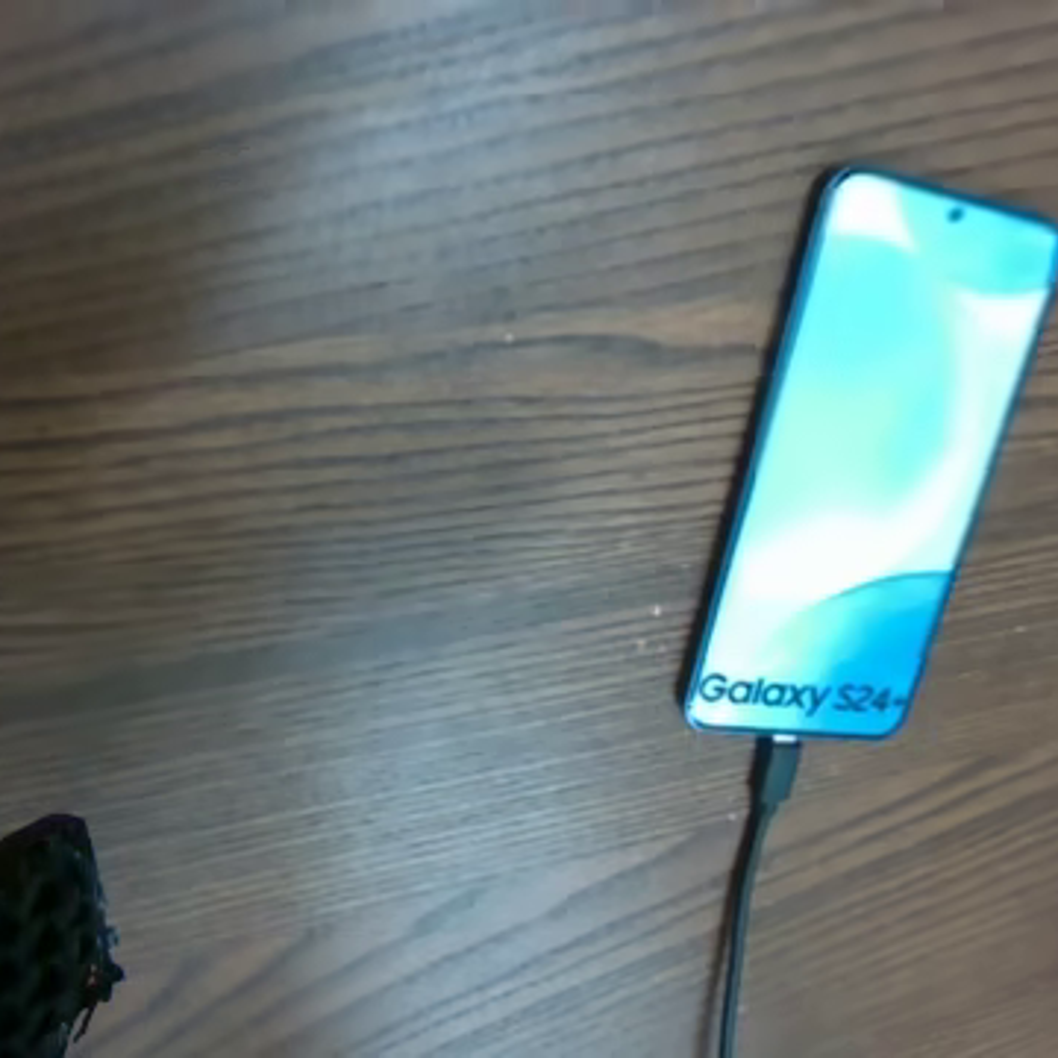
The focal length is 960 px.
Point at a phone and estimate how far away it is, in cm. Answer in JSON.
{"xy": [930, 265], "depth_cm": 24.7}
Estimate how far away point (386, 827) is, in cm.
26.9
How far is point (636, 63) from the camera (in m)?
0.22
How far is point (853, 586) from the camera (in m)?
0.27
